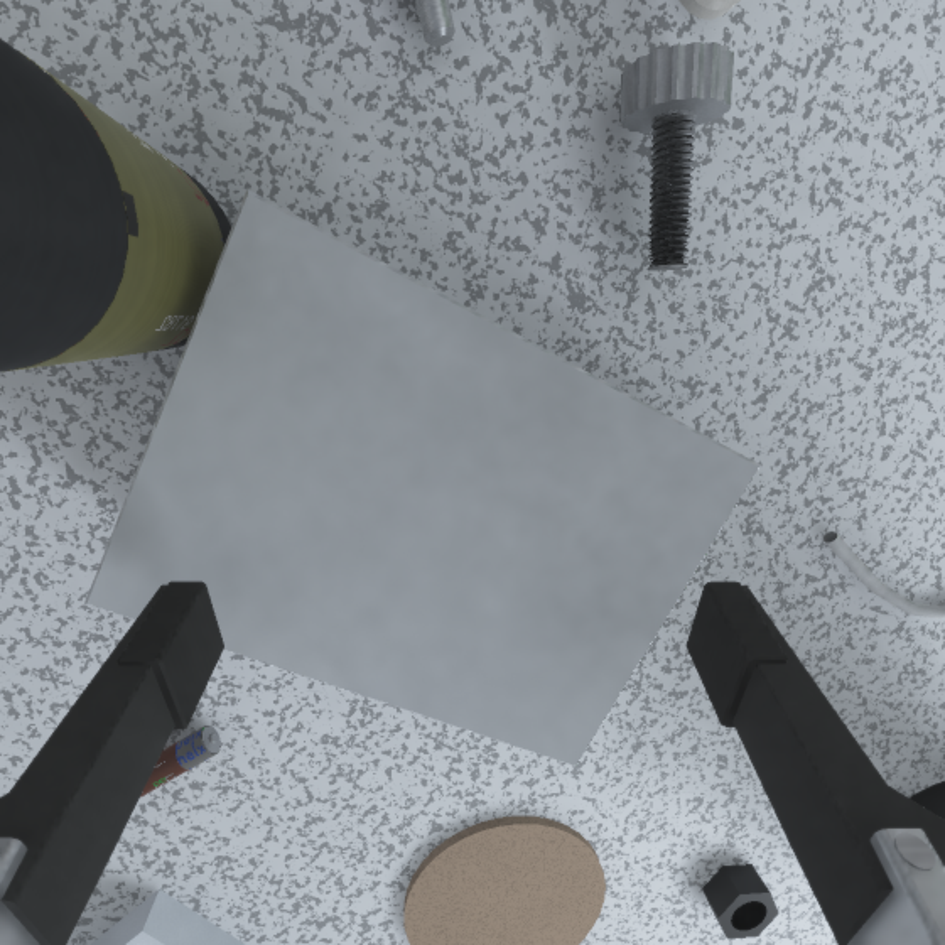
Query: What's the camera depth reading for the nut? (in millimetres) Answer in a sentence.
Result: That's 244 millimetres.
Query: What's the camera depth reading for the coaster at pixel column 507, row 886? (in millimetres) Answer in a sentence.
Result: That's 235 millimetres.
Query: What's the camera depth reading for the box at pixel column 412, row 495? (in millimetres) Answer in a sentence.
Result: That's 141 millimetres.
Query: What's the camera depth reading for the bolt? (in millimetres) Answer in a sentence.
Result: That's 150 millimetres.
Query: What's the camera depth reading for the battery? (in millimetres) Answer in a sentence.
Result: That's 191 millimetres.
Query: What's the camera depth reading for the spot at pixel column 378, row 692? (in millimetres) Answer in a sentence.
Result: That's 155 millimetres.
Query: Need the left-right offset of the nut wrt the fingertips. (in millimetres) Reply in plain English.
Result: 119 millimetres to the right to line up with the nut.
